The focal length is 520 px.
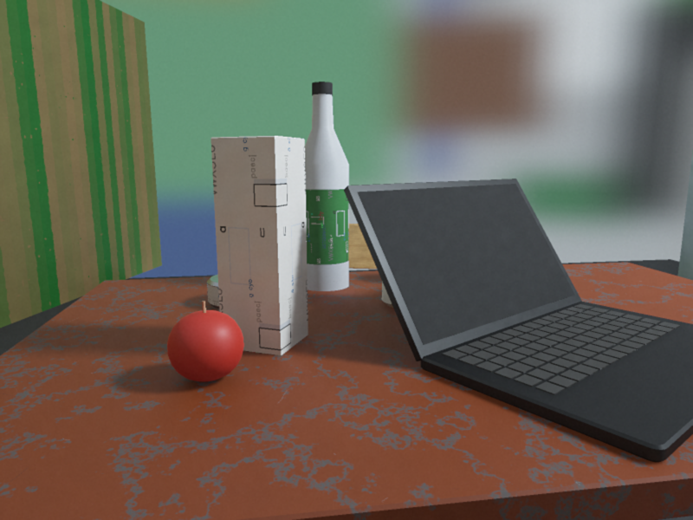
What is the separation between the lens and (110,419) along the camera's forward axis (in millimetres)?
385

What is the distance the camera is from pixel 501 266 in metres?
0.603

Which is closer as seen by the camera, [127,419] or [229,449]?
[229,449]

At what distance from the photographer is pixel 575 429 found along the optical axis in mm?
364

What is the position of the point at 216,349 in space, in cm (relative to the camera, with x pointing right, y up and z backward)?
(-10.8, -7.4, -42.7)

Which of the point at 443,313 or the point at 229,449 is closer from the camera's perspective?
the point at 229,449

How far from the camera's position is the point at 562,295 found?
64.4 cm

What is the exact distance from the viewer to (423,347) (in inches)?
18.89

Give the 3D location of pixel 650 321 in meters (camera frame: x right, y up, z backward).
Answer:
(0.339, -0.068, -0.575)

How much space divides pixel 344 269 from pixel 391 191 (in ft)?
0.794

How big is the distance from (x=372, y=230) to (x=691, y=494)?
322 mm

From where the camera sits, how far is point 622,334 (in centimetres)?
52.9

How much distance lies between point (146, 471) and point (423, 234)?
0.349 meters

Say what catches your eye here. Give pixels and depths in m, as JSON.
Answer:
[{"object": "bottle", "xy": [326, 198], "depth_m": 0.741}, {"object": "box", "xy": [262, 238], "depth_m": 0.494}, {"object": "laptop", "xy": [522, 315], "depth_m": 0.582}]

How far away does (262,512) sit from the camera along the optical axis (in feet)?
0.926

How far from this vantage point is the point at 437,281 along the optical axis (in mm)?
532

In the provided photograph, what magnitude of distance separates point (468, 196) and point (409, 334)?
228 millimetres

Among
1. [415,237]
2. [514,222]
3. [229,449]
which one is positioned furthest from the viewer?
[514,222]
